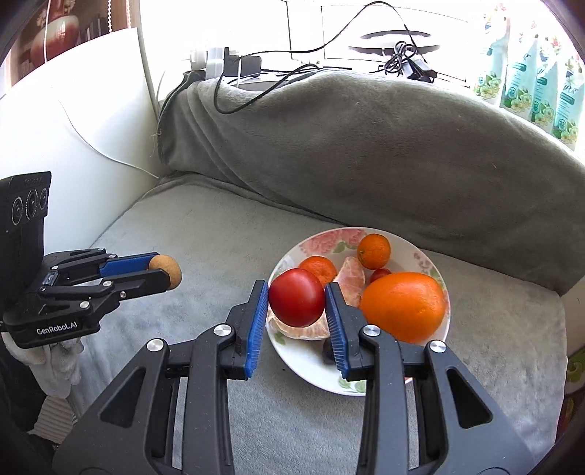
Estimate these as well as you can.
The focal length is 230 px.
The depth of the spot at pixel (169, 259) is 16 centimeters.
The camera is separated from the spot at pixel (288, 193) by 32 centimeters.
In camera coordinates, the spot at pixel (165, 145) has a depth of 38 centimeters.
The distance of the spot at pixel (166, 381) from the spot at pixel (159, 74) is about 54 centimeters.
